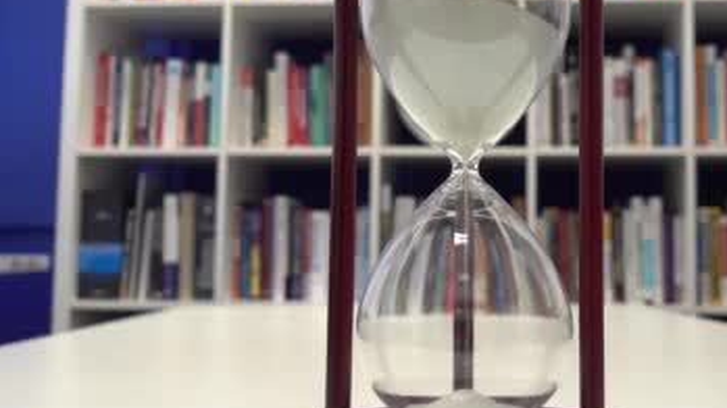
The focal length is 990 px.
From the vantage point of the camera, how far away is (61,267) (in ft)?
9.08

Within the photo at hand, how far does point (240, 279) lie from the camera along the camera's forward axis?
2.71 m

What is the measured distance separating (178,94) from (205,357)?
1879 millimetres

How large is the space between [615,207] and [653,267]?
0.69ft

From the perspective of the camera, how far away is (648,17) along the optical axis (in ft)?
8.91

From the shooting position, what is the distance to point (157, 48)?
3167 mm

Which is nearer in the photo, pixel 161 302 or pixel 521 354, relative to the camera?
pixel 521 354

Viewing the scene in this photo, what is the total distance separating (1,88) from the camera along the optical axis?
10.6ft

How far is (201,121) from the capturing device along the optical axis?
2789 millimetres

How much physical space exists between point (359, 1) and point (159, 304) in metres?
2.32

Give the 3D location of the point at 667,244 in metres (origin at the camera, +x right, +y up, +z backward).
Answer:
(0.81, -0.11, -2.58)

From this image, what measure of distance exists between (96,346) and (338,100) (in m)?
0.70

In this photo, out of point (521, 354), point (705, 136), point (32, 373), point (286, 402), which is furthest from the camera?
point (705, 136)

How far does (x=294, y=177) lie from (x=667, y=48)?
119 centimetres

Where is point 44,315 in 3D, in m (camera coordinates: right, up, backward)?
(-0.88, -0.31, -2.87)

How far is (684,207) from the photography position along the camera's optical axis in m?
2.54

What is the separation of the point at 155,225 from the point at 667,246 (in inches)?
54.7

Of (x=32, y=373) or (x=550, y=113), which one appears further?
(x=550, y=113)

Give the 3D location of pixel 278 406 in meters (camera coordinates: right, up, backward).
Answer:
(-0.06, -0.14, -0.68)

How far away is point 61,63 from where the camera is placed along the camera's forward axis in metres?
3.22

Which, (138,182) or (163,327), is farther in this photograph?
(138,182)

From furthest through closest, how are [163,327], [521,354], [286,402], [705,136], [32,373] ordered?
[705,136] → [163,327] → [32,373] → [286,402] → [521,354]

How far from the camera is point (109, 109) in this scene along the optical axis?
2.83 metres
